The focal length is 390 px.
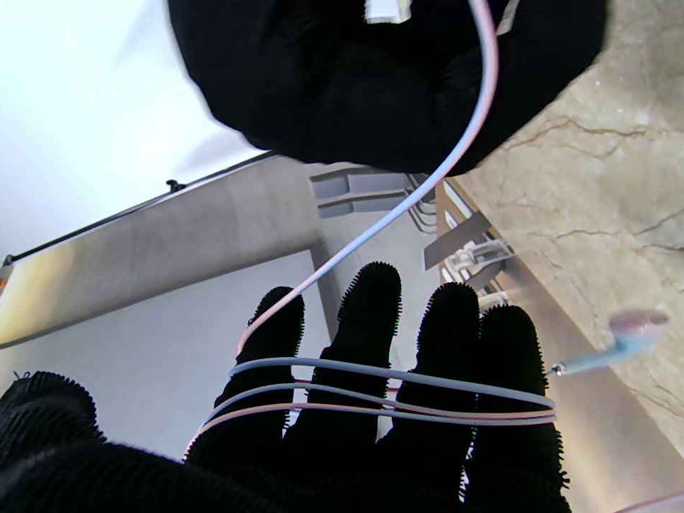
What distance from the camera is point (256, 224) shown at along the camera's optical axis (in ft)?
2.923

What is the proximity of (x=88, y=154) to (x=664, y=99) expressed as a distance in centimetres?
182.0

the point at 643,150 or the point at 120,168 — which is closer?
the point at 643,150

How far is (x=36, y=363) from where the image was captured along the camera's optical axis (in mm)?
742

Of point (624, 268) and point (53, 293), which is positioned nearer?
point (624, 268)

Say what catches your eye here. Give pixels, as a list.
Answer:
- earbud (633,335)

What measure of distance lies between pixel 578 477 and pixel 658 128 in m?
0.345

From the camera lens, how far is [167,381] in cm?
63.0

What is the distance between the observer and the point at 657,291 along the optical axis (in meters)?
0.336

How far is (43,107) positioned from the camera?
1.391 m

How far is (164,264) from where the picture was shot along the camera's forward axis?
86.3cm

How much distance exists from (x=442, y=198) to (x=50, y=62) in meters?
1.432

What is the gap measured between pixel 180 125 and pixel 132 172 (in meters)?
0.317

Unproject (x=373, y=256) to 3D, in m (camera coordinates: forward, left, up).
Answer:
(0.726, -0.056, 0.000)

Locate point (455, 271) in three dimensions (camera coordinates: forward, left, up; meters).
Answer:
(0.653, -0.183, -0.025)

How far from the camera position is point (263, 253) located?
2.663 feet

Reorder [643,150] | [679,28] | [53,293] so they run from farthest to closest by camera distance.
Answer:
[53,293] → [643,150] → [679,28]

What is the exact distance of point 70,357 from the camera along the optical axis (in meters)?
0.730
